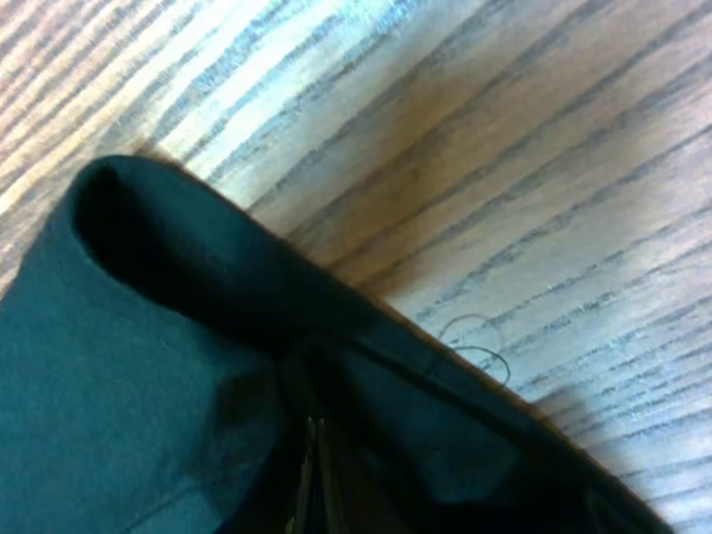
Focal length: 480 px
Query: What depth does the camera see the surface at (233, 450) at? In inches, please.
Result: ~4.9 inches.
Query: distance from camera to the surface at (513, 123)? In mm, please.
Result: ~93 millimeters.
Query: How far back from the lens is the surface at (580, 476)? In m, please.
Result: ~0.116 meters.
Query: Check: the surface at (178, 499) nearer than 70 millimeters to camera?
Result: No.
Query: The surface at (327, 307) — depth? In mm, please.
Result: ~109 millimeters.
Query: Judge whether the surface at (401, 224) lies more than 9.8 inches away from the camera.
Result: No.
